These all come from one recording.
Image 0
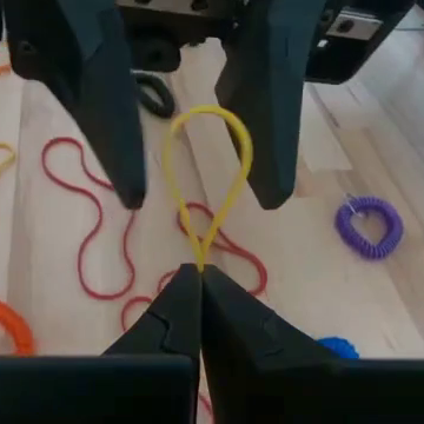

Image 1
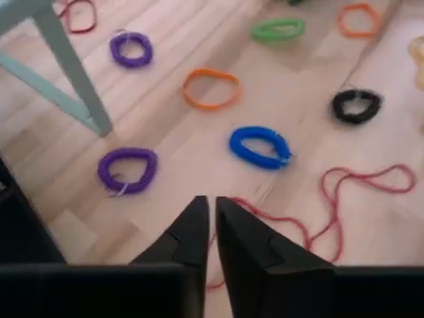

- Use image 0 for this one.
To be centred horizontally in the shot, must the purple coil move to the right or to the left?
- left
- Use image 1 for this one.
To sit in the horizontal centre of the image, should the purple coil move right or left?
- right
